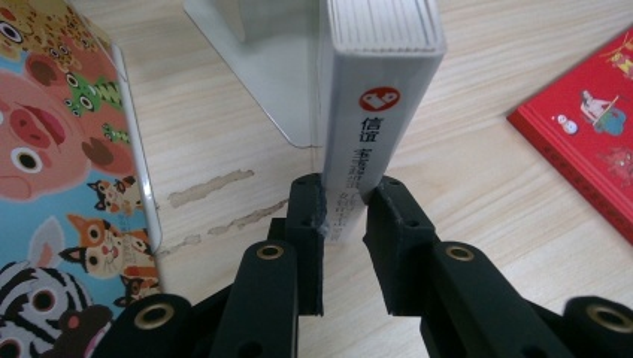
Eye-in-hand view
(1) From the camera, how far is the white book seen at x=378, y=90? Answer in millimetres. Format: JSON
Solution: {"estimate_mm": 57}
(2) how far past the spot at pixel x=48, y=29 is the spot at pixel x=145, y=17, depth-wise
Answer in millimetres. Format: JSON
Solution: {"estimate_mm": 60}
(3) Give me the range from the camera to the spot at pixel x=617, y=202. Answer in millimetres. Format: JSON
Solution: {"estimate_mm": 178}
